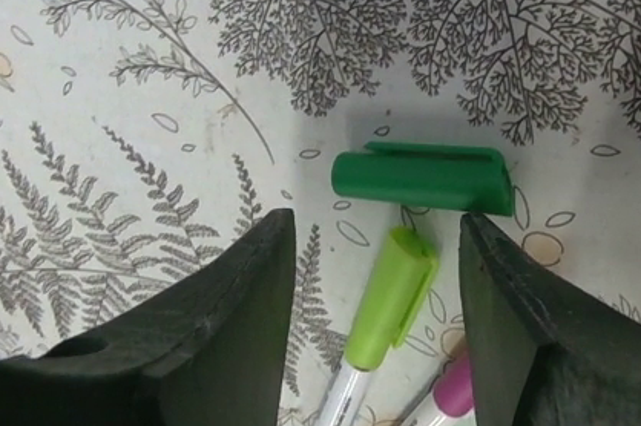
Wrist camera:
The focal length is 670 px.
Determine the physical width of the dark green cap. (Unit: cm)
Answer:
1.4 centimetres
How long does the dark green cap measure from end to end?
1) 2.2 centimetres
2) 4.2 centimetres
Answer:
2
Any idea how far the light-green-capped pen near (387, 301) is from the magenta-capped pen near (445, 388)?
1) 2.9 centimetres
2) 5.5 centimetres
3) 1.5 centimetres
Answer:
1
